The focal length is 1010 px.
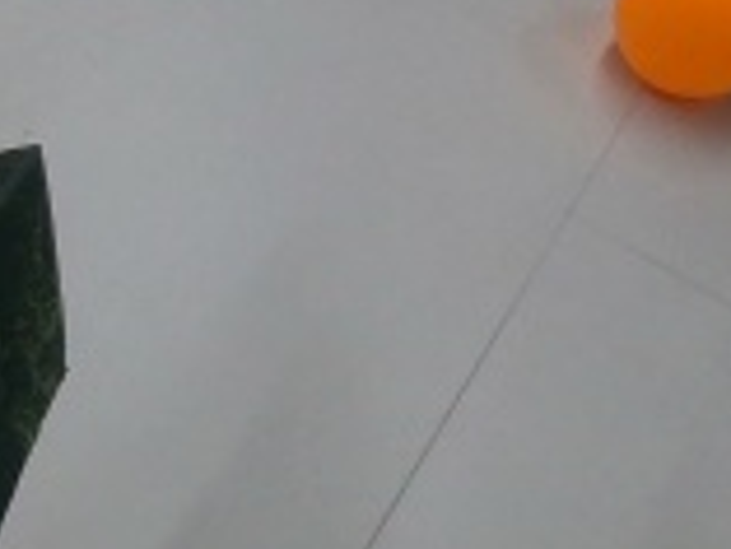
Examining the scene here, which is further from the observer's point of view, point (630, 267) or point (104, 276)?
point (630, 267)

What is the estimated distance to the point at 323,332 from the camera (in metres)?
0.185

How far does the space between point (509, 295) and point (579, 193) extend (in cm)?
3.7

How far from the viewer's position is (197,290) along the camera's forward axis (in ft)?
0.603

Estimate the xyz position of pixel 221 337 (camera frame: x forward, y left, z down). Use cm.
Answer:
(17.9, 2.6, 1.1)

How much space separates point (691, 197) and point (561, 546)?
98 millimetres

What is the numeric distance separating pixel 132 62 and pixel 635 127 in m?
0.117

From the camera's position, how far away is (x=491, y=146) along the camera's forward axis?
22.6 cm

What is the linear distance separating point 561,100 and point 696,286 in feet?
0.187

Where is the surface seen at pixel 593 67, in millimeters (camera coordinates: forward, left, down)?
(252, -56, -51)

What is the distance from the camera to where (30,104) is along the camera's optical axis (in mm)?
202

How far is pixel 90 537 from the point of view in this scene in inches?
5.95

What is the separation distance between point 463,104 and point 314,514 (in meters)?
0.109

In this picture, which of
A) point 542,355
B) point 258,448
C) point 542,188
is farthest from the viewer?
point 542,188

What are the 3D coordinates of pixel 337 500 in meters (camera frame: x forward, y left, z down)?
(0.165, 0.005, 0.037)

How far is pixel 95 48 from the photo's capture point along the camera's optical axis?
217 millimetres

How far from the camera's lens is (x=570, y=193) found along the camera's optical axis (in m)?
0.223

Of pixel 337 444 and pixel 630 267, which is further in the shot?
pixel 630 267

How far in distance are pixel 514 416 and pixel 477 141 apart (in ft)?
0.228

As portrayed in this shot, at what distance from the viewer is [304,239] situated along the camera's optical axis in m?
0.197

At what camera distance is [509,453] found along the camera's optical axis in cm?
17.8

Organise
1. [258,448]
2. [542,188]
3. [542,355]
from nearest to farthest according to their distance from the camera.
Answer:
[258,448] → [542,355] → [542,188]

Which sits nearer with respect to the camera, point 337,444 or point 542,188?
point 337,444
